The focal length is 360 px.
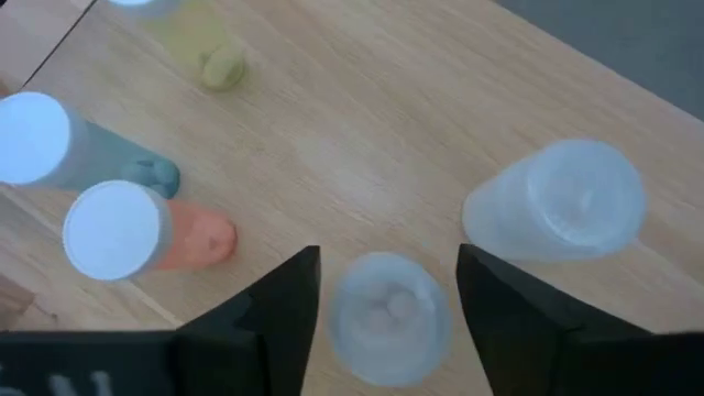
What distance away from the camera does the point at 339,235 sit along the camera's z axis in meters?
0.151

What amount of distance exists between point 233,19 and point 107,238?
0.121 m

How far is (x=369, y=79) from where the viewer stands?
0.520 ft

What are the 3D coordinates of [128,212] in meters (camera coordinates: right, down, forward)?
(-0.060, 0.003, 0.093)

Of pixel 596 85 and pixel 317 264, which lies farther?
pixel 596 85

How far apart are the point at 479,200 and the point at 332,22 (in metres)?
0.105

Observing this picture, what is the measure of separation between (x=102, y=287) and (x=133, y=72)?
0.218 metres

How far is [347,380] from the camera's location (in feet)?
0.470

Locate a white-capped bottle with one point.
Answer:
(387, 314)

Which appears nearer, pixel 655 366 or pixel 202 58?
pixel 655 366

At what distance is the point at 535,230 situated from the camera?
0.093 m

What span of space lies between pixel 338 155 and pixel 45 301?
1.025 ft

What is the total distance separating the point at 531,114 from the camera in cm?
15.4

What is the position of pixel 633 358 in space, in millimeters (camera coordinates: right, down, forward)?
(36, 20, 46)

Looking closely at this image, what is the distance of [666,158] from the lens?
15.0 centimetres

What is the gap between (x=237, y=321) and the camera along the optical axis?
0.061 meters

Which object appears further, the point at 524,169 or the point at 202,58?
the point at 202,58

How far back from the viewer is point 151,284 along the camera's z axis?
15.2 centimetres
